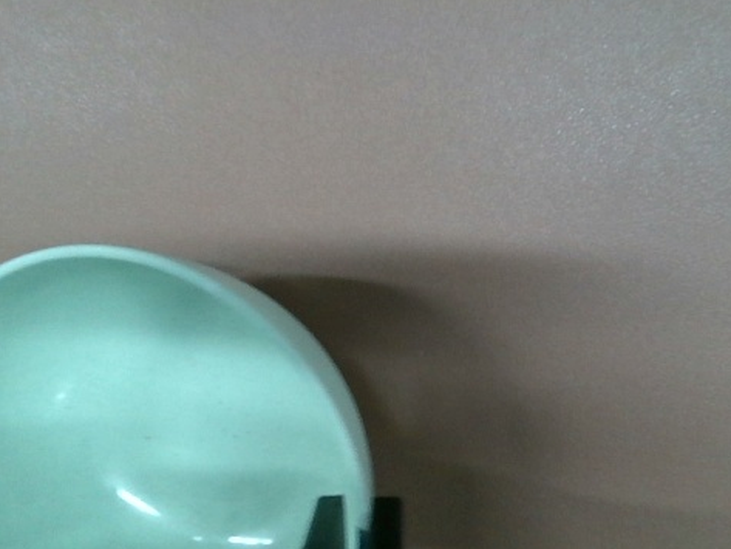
Q1. Out of the green bowl at pixel (116, 432) and point (705, 20), which one is the farther away? Use a full sentence.
A1. Comparing point (705, 20) and the green bowl at pixel (116, 432), the more distant object is the green bowl at pixel (116, 432).

Q2. the depth at point (422, 116)? Use a full sentence.
A2. Point (422, 116) sits 6.8 inches from the camera.

Q3. If you stretched a string from the green bowl at pixel (116, 432) straight to point (278, 467), how long would it be? Use a full sentence.
A3. The direct distance between the green bowl at pixel (116, 432) and point (278, 467) works out to 2.2 inches.

Q4. Tell me how far into the scene point (81, 362) sits, measured from the camera. Use a full sentence.
A4. Relative to the camera, point (81, 362) sits at a depth of 7.4 inches.

Q5. distance camera point (278, 467)
Use a full sentence.
A5. From the lens, point (278, 467) is about 7.6 inches away.

Q6. Estimate how far from the lens point (359, 161) is. Use a full sentence.
A6. Seen from the camera, point (359, 161) lies at a depth of 7.0 inches.

Q7. Quick one: depth of point (248, 177)? Use a full sentence.
A7. The camera sees point (248, 177) at a depth of 7.4 inches.

